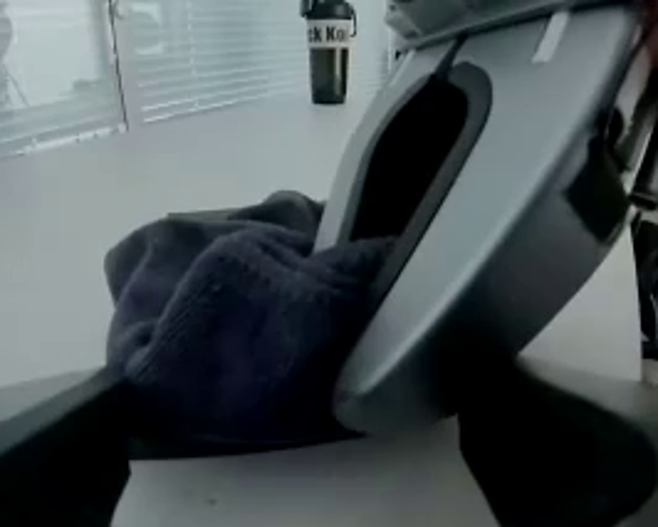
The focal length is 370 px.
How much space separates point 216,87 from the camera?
0.640 m

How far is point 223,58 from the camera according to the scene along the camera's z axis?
625 millimetres

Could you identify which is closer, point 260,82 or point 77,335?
point 77,335

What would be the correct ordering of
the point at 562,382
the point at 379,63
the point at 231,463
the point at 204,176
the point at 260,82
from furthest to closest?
the point at 379,63
the point at 260,82
the point at 204,176
the point at 231,463
the point at 562,382

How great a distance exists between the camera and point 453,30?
0.352 ft

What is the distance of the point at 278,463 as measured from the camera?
11.6 centimetres

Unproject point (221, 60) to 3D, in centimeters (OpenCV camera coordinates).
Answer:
(-20.3, -38.7, 62.2)

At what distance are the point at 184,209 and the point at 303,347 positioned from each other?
20.4 cm

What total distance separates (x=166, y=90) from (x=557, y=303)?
0.656 m

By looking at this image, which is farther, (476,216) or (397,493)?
(397,493)

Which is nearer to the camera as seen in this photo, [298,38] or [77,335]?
[77,335]

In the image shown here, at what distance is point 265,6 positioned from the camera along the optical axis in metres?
0.650

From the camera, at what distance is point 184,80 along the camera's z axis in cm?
57.8

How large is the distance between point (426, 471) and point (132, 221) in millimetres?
239

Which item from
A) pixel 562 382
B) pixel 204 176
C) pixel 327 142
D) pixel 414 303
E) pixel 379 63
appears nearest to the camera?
pixel 562 382

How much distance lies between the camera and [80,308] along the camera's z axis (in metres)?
0.167

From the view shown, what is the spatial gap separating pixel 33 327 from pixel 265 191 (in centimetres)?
19.6

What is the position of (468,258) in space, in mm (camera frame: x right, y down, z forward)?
(31, -1, 82)

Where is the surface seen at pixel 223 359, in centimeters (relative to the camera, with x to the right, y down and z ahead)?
(-2.4, 2.3, 8.7)

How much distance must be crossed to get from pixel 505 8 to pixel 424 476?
0.144 metres

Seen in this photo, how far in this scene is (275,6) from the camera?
67.1 cm

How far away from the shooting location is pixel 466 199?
89 millimetres

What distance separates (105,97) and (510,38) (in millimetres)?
595
